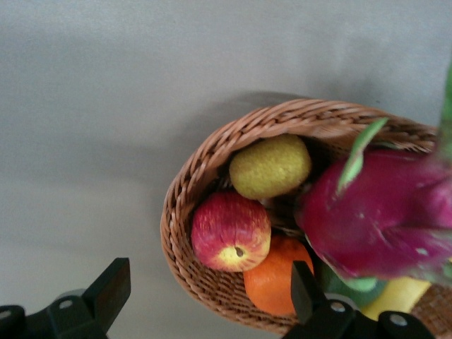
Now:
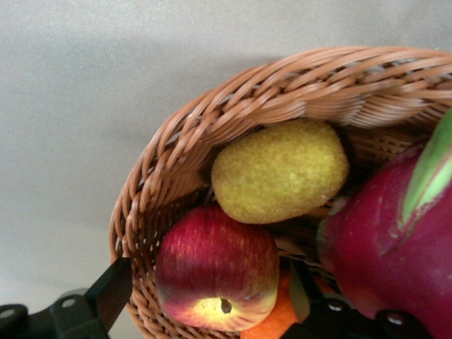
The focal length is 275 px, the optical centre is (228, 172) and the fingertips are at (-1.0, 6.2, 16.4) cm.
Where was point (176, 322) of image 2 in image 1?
[203, 268]
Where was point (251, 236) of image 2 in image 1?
[254, 208]
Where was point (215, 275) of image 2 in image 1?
[236, 232]
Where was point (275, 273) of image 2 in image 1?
[269, 231]
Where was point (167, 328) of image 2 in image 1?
[193, 275]
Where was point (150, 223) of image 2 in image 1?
[189, 202]
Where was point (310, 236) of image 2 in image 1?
[288, 210]
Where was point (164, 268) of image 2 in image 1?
[201, 229]
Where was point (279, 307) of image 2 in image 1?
[271, 254]
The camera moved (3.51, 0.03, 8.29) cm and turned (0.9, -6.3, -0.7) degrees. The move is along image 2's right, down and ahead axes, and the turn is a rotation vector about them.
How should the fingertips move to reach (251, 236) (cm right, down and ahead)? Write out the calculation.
Same point in image 1: (254, 208)
Lens distortion: small
With the camera's turn undone = (254, 208) rotated by (-0.9, 6.3, 0.7) degrees = (285, 214)
Parallax in x = 285 - 251 = 34 px
Pixels from centre = 285 - 228 = 57 px
Depth = (focal length * move right - pixels from centre * move ahead) / parallax = (275 * 3.51 - 57 * 8.29) / 34 = (965.25 - 472.53) / 34 = 492.72 / 34 = 14.5 cm
Right of the camera = (x - centre x) * depth / focal length = (251 - 228) * 14.5 / 275 = 1.2 cm
Down from the camera = (y - centre y) * depth / focal length = (236 - 172) * 14.5 / 275 = 3.4 cm
From the fingertips = (right, down, depth) - fingertips = (1.2, 3.4, 14.5) - (-1.0, 6.2, 16.4) = (2.2, -2.8, -1.9) cm
If I closed now, would that point be between the fingertips? no
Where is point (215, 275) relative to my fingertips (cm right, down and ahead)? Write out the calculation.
Same point in image 1: (236, 232)
Lens distortion: small
With the camera's turn undone = (236, 232) rotated by (-0.9, 6.3, 0.7) degrees = (266, 237)
Parallax in x = 266 - 215 = 51 px
Pixels from centre = 266 - 228 = 38 px
Depth = (focal length * move right - pixels from centre * move ahead) / parallax = (275 * 3.51 - 38 * 8.29) / 51 = (965.25 - 315.02) / 51 = 650.23 / 51 = 12.7 cm
Right of the camera = (x - centre x) * depth / focal length = (215 - 228) * 12.7 / 275 = -0.6 cm
Down from the camera = (y - centre y) * depth / focal length = (275 - 172) * 12.7 / 275 = 4.8 cm
From the fingertips = (right, down, depth) - fingertips = (-0.6, 4.8, 12.7) - (-1.0, 6.2, 16.4) = (0.4, -1.4, -3.7) cm
If I closed now, would that point be between the fingertips? maybe
